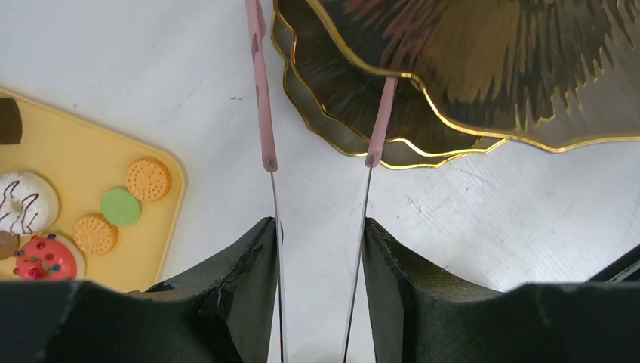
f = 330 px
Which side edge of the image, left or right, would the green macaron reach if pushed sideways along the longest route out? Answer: Right.
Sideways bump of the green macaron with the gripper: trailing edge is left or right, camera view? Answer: Right.
